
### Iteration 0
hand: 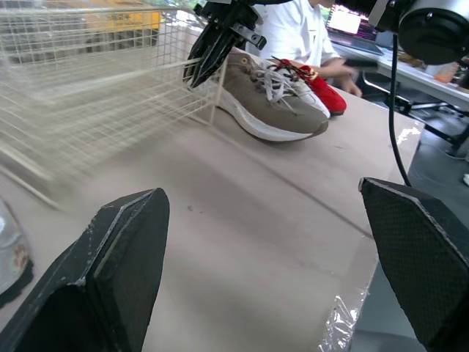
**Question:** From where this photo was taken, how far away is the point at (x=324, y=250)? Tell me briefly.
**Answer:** Roughly 0.273 m.

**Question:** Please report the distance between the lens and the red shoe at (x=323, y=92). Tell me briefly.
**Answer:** Maybe 0.531 m.

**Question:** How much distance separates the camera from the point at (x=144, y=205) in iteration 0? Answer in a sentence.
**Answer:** It's about 0.077 m away.


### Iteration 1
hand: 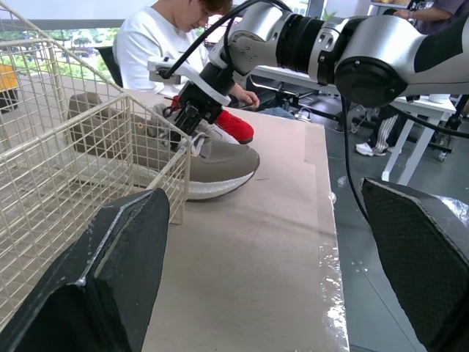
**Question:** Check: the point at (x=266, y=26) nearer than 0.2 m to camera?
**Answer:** no

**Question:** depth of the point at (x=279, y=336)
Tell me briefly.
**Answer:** Around 0.235 m.

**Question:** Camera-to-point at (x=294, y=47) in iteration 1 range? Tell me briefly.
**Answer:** About 0.314 m.

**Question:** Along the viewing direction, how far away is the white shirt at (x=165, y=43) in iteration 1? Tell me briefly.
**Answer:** Close to 1.052 m.


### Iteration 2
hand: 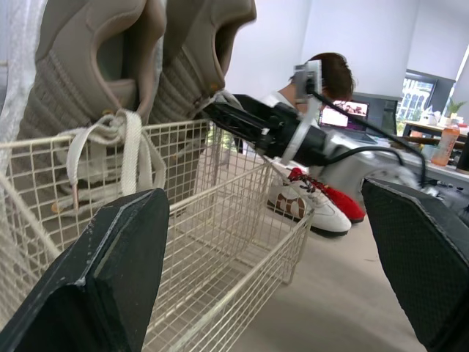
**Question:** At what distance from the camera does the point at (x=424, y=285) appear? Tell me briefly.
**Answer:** About 0.068 m from the camera.

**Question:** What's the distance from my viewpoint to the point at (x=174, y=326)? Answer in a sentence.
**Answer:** The camera is 0.272 m from the point at (x=174, y=326).

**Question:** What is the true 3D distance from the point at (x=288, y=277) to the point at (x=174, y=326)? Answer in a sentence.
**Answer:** They're about 0.157 m apart.


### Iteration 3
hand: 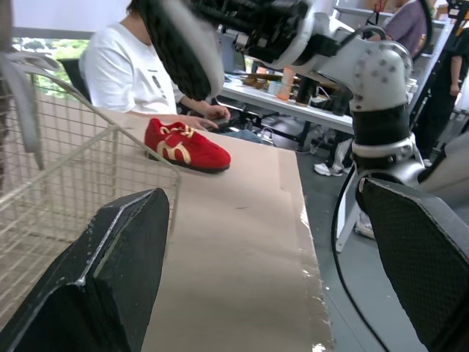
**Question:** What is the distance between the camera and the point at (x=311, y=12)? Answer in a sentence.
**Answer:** The point at (x=311, y=12) sits about 0.237 m away.

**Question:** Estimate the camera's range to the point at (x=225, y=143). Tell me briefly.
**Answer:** Somewhere near 0.665 m.


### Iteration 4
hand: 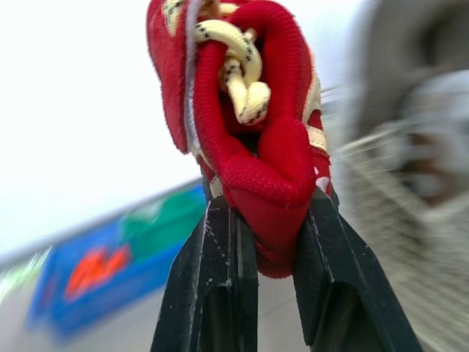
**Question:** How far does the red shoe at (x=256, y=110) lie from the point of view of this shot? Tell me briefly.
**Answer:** Around 0.069 m.

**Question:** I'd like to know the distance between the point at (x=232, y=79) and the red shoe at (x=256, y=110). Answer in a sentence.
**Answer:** They're about 0.010 m apart.

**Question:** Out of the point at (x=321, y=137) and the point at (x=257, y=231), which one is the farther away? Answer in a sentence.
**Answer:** The point at (x=321, y=137) is the farther one.

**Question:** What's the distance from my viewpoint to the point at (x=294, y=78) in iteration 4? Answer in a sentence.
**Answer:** I'd estimate 0.071 m.


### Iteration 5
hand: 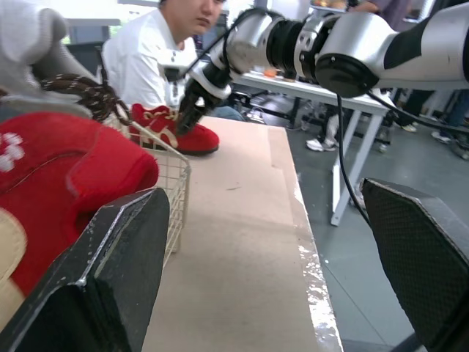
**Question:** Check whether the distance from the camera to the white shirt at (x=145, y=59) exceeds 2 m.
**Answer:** no

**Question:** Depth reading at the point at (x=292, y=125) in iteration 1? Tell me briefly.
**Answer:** About 0.660 m.

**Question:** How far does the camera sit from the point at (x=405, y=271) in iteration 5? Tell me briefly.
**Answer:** 0.075 m.

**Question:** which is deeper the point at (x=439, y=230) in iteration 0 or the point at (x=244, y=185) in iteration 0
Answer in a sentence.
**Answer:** That would be the point at (x=244, y=185) in iteration 0.

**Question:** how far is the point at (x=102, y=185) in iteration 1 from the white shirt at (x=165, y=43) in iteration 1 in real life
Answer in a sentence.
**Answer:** My estimate is 0.860 m.

